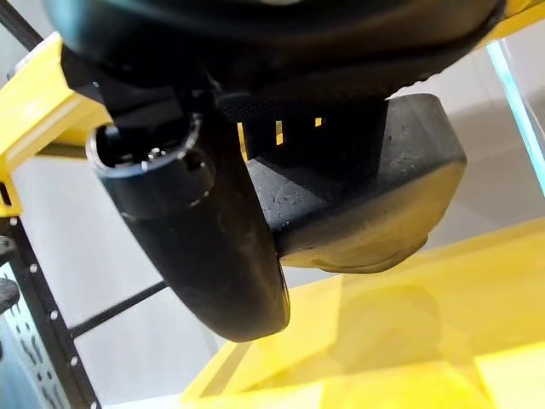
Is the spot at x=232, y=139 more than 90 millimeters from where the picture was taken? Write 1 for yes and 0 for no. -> 0
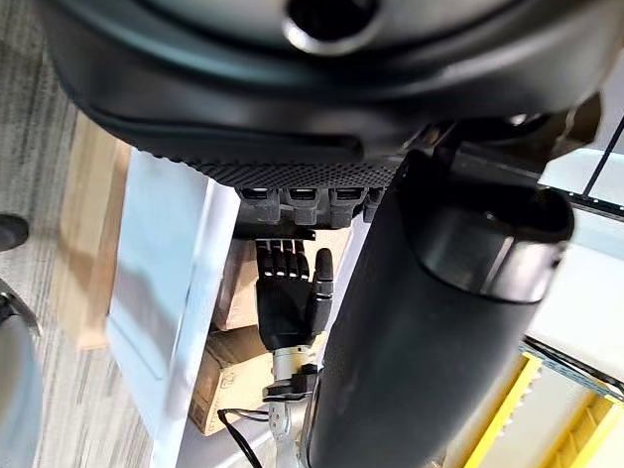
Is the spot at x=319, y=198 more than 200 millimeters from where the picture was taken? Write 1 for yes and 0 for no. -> 0
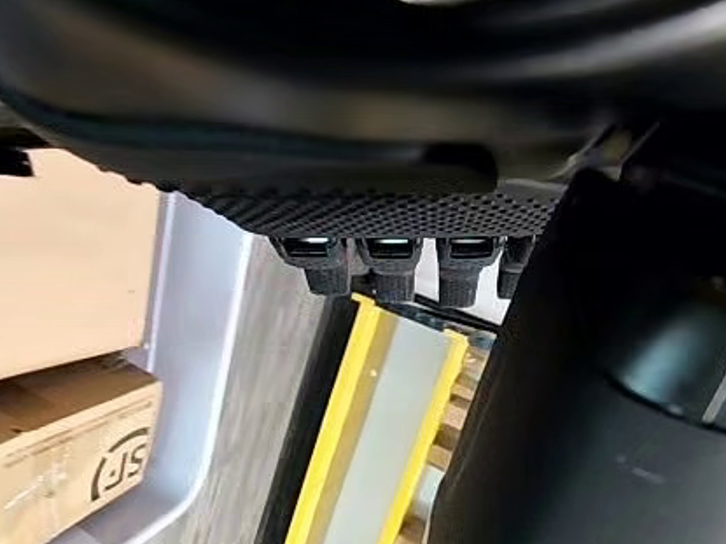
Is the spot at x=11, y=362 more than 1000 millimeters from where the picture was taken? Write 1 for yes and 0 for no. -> 0
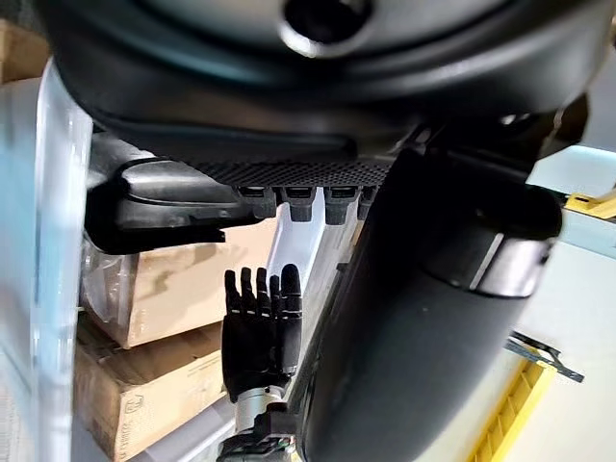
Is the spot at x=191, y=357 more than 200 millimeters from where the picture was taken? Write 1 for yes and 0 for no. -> 1
